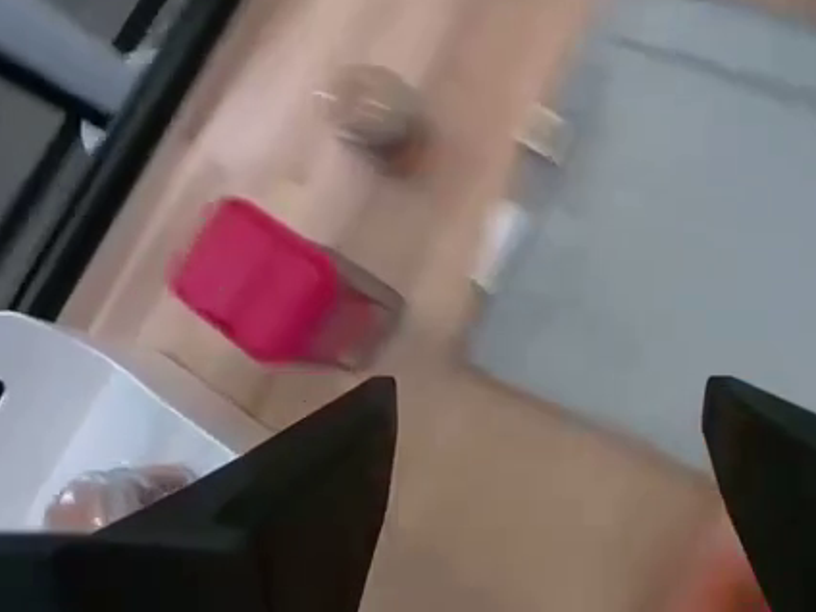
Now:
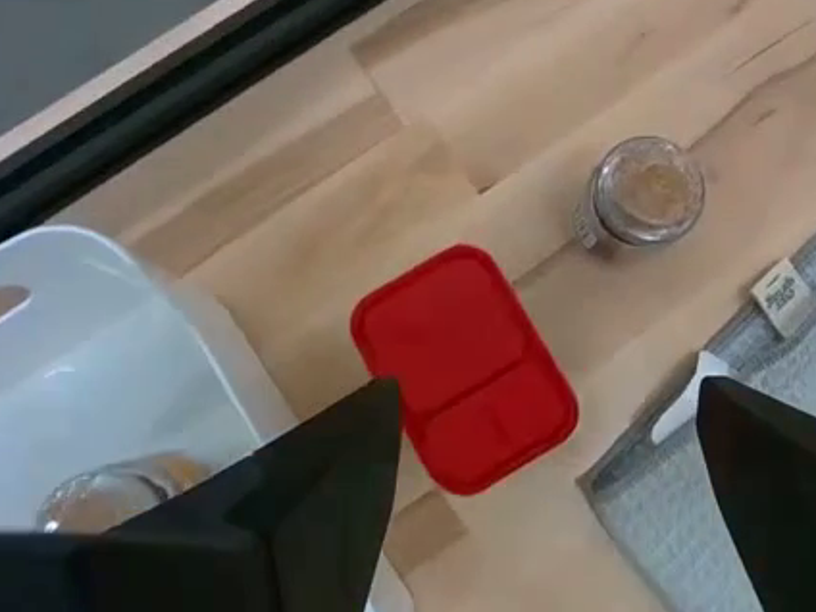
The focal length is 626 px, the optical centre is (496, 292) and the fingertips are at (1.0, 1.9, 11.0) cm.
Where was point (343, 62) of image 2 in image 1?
[179, 147]
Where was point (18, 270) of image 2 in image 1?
out of view
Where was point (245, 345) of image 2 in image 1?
[188, 376]
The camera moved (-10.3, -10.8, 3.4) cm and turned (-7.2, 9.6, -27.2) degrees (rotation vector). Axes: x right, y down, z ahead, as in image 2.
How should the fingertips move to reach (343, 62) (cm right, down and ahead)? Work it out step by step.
In image 1: (179, 147)
Lens distortion: small
Without the rotation = (179, 147) rotated by (7.2, -9.6, 27.2) degrees = (157, -134)
Disparity in y = -134 - 62 = -196 px
Pixels from centre = -134 - 292 = -426 px
Depth = (focal length * move down - pixels from centre * move ahead) / disparity = (626 * (-10.8) - (-426) * 3.4) / (-196) = (-6760.8 - (-1448.4)) / (-196) = -5312.4 / (-196) = 27.1 cm
Right of the camera = (x - centre x) * depth / focal length = (343 - 496) * 27.1 / 626 = -6.6 cm
Down from the camera = (y - centre y) * depth / focal length = (62 - 292) * 27.1 / 626 = -10.0 cm
Offset = (right, down, depth) - fingertips = (-6.6, -10.0, 27.1) - (1.0, 1.9, 11.0) = (-7.6, -11.9, 16.1) cm
Is that point where the fingertips would close? no
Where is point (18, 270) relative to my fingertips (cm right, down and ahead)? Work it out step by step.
In image 1: out of view, so can't triangulate
Depth: about 19.1 cm
Right of the camera: about -14.8 cm
Down from the camera: about -0.7 cm
Offset = (right, down, depth) - fingertips = (-14.8, -0.7, 19.1) - (1.0, 1.9, 11.0) = (-15.8, -2.6, 8.1) cm
Is that point where the fingertips would close? no
